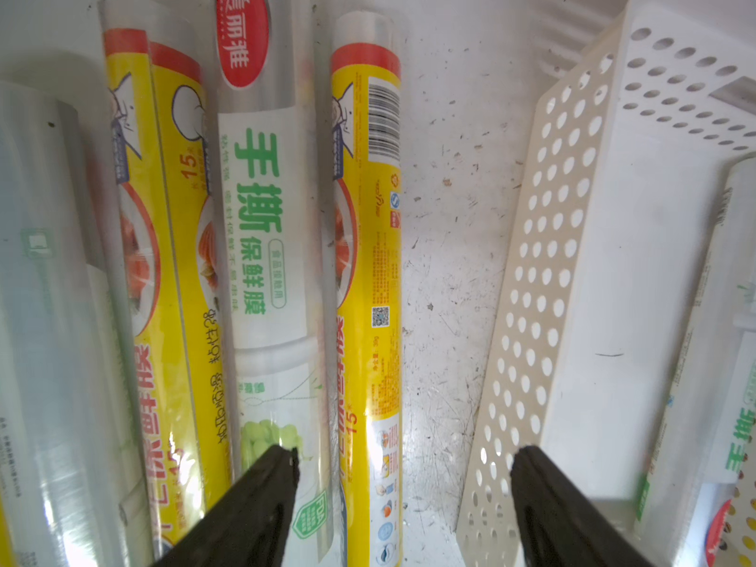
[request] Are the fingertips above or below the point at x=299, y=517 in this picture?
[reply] Above
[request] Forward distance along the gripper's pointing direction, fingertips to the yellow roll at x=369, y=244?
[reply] 3.9 inches
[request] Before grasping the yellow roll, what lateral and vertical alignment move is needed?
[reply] Left 0.8 inches, then up 1.1 inches
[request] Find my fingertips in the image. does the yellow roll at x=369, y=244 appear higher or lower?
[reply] Higher
